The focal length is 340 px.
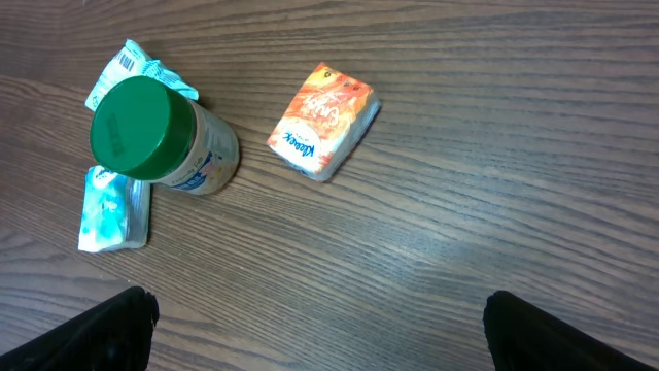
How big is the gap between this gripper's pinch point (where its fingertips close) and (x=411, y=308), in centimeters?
14.3

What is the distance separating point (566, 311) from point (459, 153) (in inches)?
4.48

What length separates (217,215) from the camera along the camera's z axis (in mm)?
277

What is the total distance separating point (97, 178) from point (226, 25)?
0.18 metres

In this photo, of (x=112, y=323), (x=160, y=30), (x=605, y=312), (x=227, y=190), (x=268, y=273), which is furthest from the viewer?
(x=160, y=30)

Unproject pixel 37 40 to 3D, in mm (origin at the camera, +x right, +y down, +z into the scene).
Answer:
(-353, -175, 404)

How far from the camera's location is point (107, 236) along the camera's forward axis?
27.0 cm

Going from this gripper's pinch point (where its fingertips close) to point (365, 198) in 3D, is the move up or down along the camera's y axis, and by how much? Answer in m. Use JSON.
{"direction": "up", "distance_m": 0.024}

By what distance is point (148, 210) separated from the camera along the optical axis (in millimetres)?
294

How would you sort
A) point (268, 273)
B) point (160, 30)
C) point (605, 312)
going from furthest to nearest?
point (160, 30), point (268, 273), point (605, 312)

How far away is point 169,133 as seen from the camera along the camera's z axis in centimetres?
20.6

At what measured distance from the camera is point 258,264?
0.26 m

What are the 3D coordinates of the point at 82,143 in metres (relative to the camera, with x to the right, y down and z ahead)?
(-0.252, -0.042, 0.343)

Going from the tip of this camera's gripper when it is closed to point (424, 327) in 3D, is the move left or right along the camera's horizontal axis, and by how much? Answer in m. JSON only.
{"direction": "right", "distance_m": 0.063}

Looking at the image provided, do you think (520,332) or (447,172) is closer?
(520,332)

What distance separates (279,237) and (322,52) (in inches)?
6.21

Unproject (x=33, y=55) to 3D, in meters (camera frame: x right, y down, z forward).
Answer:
(-0.355, -0.156, 0.401)

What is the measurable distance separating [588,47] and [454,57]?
0.276 feet

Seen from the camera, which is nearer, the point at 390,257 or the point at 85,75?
the point at 390,257

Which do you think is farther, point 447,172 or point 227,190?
point 227,190

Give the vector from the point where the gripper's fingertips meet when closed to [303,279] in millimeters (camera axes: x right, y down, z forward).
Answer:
(-17, 35, 149)

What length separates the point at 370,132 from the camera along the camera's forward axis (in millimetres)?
253

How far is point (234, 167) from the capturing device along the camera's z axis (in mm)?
272

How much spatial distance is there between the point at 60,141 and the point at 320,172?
1.013 ft

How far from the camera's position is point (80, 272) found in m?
0.31

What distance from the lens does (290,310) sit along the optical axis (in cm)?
24.2

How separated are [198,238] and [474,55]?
0.26 m
